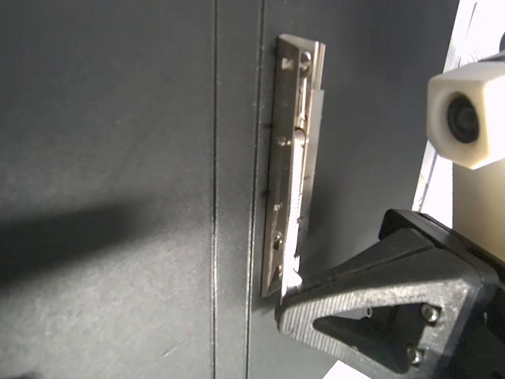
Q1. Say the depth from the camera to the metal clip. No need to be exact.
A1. 11 cm

